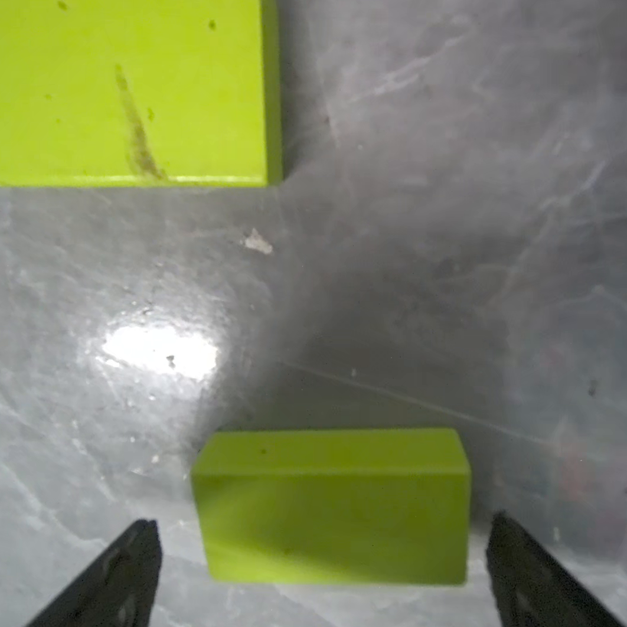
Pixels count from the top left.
Q1. Tell me the gap between the fingertips and the lime wooden block at pixel (319,505). No need to be exact. Tell me briefly.
A1. 18 mm in a straight line.

